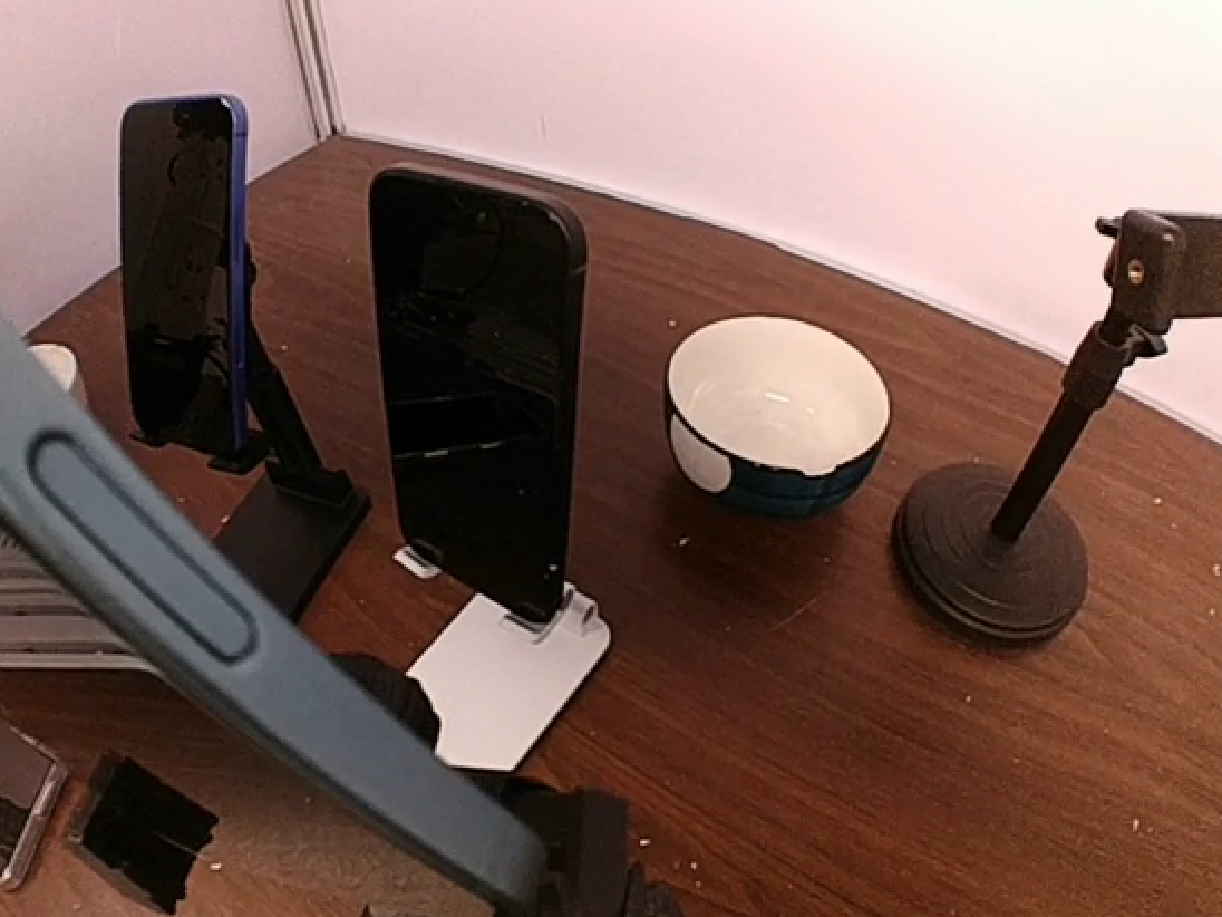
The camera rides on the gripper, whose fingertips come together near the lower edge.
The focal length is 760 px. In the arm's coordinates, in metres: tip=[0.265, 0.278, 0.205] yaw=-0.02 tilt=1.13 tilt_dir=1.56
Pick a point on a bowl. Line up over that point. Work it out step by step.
Bowl: at (779, 411)
Going straight down, the gripper lands at: (592, 912)
Gap right in the picture ≈ 0.100 m
Gap up in the picture ≈ 0.281 m
Picture right, in the arm's axes = (cos(yaw), sin(yaw)) = (cos(-0.02), sin(-0.02)) = (1.000, -0.020)
Picture up, in the arm's axes = (-sin(yaw), cos(yaw)) = (0.020, 1.000)
Move = gap right × picture right + gap up × picture up = 0.100 × (1.000, -0.020) + 0.281 × (0.020, 1.000) = (0.106, 0.279) m
Target = tip + move = (0.265, 0.278) + (0.106, 0.279) = (0.371, 0.557) m
Distance to move = √(0.106² + 0.279²) = 0.298 m
Lined up to begin with (within 0.02 m)? 0.298 ≥ 0.02, so no
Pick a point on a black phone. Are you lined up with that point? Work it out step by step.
Black phone: at (476, 262)
Going straight down, the gripper lands at: (592, 912)
Gap right in the picture ≈ -0.027 m
Gap up in the picture ≈ 0.153 m
Picture right, in the arm's axes = (cos(yaw), sin(yaw)) = (cos(-0.02), sin(-0.02)) = (1.000, -0.020)
Picture up, in the arm's axes = (-sin(yaw), cos(yaw)) = (0.020, 1.000)
Move = gap right × picture right + gap up × picture up = -0.027 × (1.000, -0.020) + 0.153 × (0.020, 1.000) = (-0.024, 0.154) m
Target = tip + move = (0.265, 0.278) + (-0.024, 0.154) = (0.241, 0.432) m
Distance to move = √((-0.024)² + 0.154²) = 0.156 m
Lined up (within 0.02 m)? 0.156 ≥ 0.02, so no
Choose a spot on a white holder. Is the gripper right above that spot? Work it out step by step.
White holder: at (496, 674)
Going straight down, the gripper lands at: (592, 912)
Gap right in the picture ≈ -0.047 m
Gap up in the picture ≈ 0.140 m
Picture right, in the arm's axes = (cos(yaw), sin(yaw)) = (cos(-0.02), sin(-0.02)) = (1.000, -0.020)
Picture up, in the arm's axes = (-sin(yaw), cos(yaw)) = (0.020, 1.000)
Move = gap right × picture right + gap up × picture up = -0.047 × (1.000, -0.020) + 0.140 × (0.020, 1.000) = (-0.044, 0.141) m
Target = tip + move = (0.265, 0.278) + (-0.044, 0.141) = (0.221, 0.419) m
Distance to move = √((-0.044)² + 0.141²) = 0.148 m
Lined up (within 0.02 m)? 0.148 ≥ 0.02, so no
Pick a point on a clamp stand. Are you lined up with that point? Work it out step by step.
Clamp stand: at (986, 547)
Going straight down, the gripper lands at: (592, 912)
Gap right in the picture ≈ 0.196 m
Gap up in the picture ≈ 0.189 m
Picture right, in the arm's axes = (cos(yaw), sin(yaw)) = (cos(-0.02), sin(-0.02)) = (1.000, -0.020)
Picture up, in the arm's axes = (-sin(yaw), cos(yaw)) = (0.020, 1.000)
Move = gap right × picture right + gap up × picture up = 0.196 × (1.000, -0.020) + 0.189 × (0.020, 1.000) = (0.200, 0.185) m
Target = tip + move = (0.265, 0.278) + (0.200, 0.185) = (0.465, 0.463) m
Distance to move = √(0.200² + 0.185²) = 0.272 m
Lined up (within 0.02 m)? 0.272 ≥ 0.02, so no
